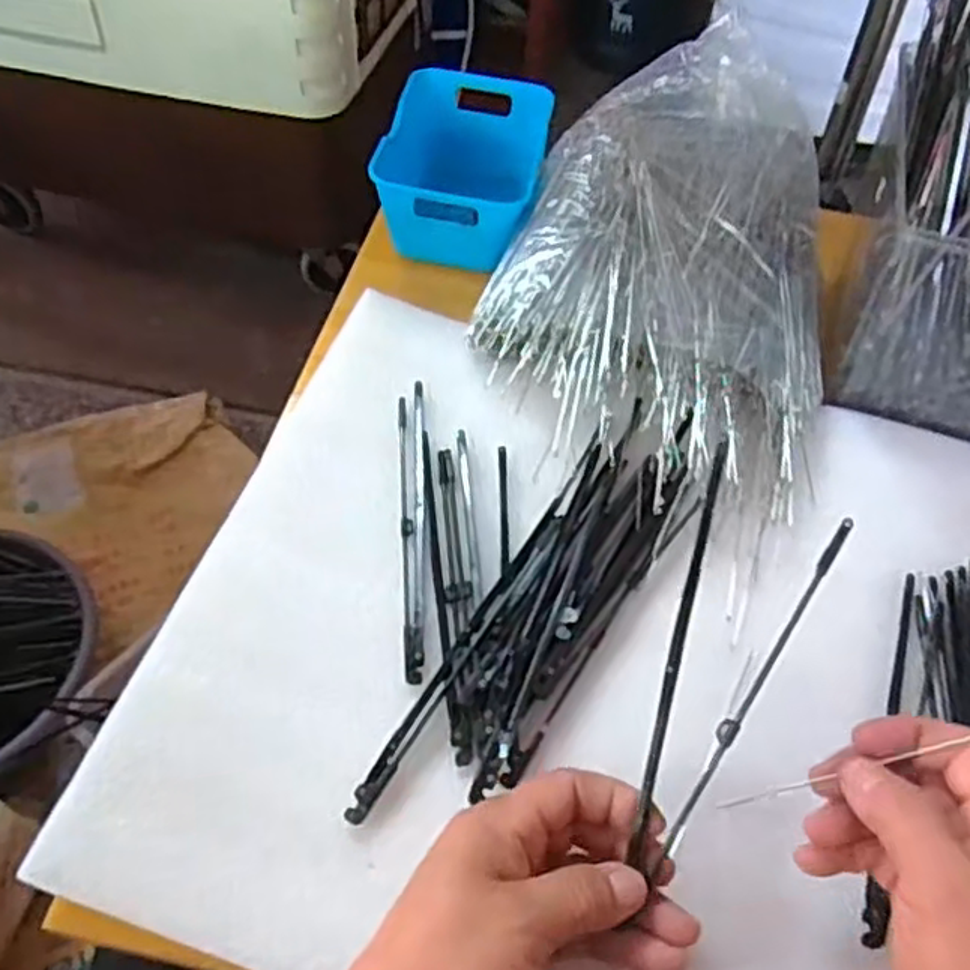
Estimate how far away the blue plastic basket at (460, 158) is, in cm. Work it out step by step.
Opposite edges: (472, 73), (436, 265)
Actual span: about 13.6 cm
Apparent span = sqrt((472 - 436)^2 + (265 - 73)^2) = 195 px
Focal length: about 890 px
Distance = focal length * actual span / apparent span = 890 * 13.6 / 195 = 62.1 cm
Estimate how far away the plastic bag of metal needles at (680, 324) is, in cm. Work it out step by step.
Opposite edges: (731, 11), (731, 617)
Actual span: about 36.4 cm
Apparent span = 617 - 11 = 606 px
Distance = focal length * actual span / apparent span = 890 * 36.4 / 606 = 53.5 cm
